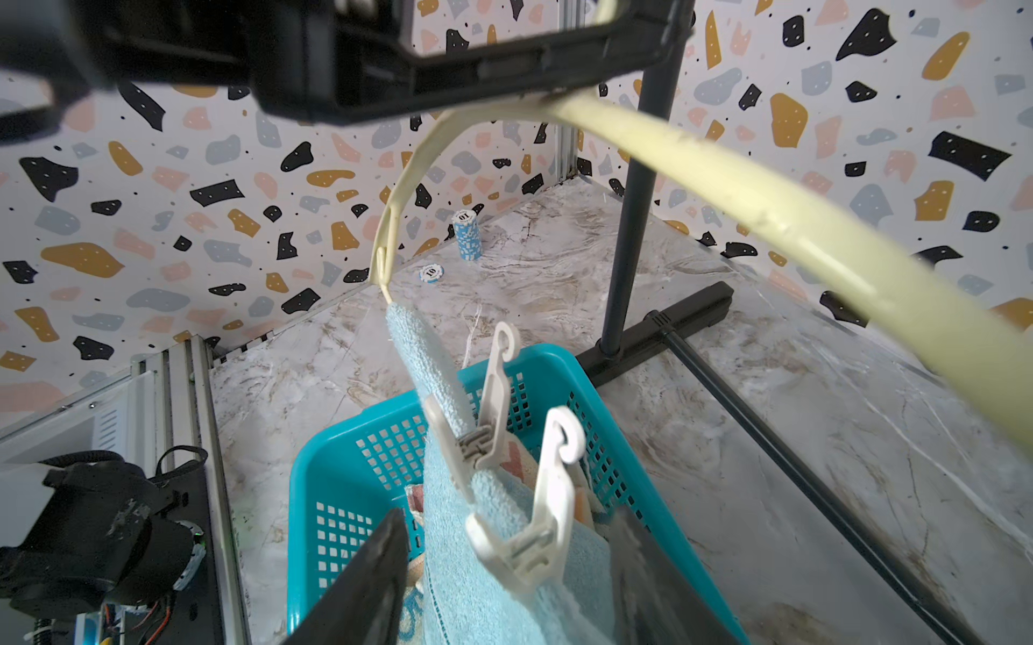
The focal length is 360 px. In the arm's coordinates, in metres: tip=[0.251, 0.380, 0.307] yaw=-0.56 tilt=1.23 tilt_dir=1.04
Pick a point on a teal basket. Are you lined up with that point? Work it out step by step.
Teal basket: at (356, 466)
Where the gripper would land if lowered straight down: (538, 641)
Error right in the image ≈ -0.161 m
Error up in the image ≈ 0.112 m
Image right, in the arm's axes = (cos(yaw), sin(yaw)) = (cos(-0.56), sin(-0.56)) = (0.847, -0.531)
Image up, in the arm's axes = (-sin(yaw), cos(yaw)) = (0.531, 0.847)
Move = error right · image right + error up · image up = -0.161 · (0.847, -0.531) + 0.112 · (0.531, 0.847) = (-0.077, 0.180) m
Target = tip + move = (0.251, 0.380) + (-0.077, 0.180) = (0.174, 0.560) m
Distance to move = √((-0.077)² + 0.180²) = 0.196 m
Lined up (within 0.02 m)? 0.196 ≥ 0.02, so no
